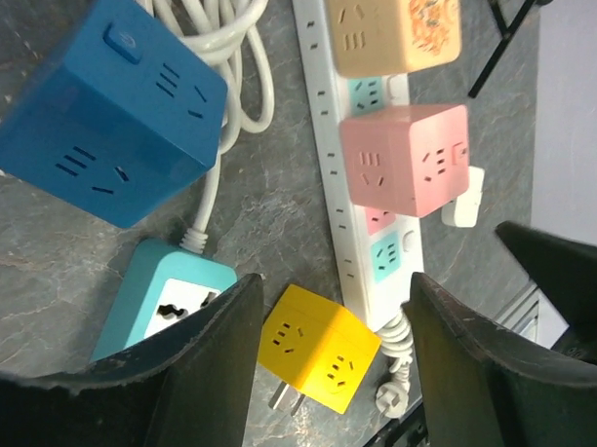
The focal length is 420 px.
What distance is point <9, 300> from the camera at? Approximately 21 centimetres
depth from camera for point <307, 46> Approximately 27 centimetres
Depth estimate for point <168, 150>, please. Approximately 16 centimetres
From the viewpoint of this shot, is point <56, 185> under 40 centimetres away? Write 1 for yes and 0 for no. 1
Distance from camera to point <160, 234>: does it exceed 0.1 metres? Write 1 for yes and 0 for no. 1
